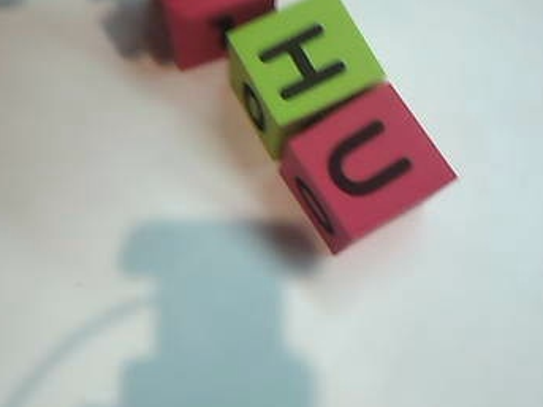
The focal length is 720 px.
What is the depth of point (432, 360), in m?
0.33
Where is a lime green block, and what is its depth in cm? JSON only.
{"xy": [301, 59], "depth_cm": 31.6}
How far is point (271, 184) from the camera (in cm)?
35.5
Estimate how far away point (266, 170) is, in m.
0.36
